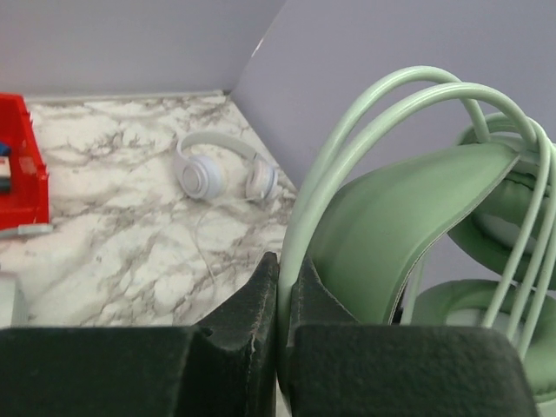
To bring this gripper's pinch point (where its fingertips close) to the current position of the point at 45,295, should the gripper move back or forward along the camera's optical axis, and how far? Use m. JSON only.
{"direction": "forward", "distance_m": 0.335}

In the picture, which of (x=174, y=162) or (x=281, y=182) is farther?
(x=281, y=182)

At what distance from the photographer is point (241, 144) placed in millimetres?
842

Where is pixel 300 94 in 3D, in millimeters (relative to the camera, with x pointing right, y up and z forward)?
(51, 255, 841)

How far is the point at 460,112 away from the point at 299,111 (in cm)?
35.3

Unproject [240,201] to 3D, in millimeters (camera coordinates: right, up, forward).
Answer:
(-73, 14, 756)

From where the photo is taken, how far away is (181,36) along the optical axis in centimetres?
71.9

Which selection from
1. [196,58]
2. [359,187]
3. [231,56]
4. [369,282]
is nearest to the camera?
[369,282]

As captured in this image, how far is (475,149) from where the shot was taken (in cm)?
15.4

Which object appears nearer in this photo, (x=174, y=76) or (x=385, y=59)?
(x=385, y=59)

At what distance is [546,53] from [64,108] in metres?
0.77

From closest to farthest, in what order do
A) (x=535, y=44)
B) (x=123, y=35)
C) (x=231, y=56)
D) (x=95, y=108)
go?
1. (x=535, y=44)
2. (x=123, y=35)
3. (x=95, y=108)
4. (x=231, y=56)

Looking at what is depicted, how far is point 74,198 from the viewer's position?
0.58 meters

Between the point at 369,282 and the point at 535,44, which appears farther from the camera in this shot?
the point at 535,44

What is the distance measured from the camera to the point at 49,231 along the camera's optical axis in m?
0.53

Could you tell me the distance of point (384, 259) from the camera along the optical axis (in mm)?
123

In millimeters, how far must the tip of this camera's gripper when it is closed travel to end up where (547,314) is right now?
179

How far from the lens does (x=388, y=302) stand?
0.12 meters

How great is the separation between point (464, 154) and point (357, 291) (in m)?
0.08

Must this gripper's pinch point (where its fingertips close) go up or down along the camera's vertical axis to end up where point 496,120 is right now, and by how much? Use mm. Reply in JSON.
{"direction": "up", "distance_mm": 64}

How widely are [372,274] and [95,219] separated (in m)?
0.54

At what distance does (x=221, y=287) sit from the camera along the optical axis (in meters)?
0.62

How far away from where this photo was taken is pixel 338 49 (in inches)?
29.67

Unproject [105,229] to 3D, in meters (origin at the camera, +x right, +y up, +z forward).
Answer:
(-0.254, -0.032, 0.575)

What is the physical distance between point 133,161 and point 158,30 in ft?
0.76

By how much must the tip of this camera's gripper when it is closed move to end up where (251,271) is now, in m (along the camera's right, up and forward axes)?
(-0.051, -0.092, 0.526)

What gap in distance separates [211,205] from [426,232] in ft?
2.01
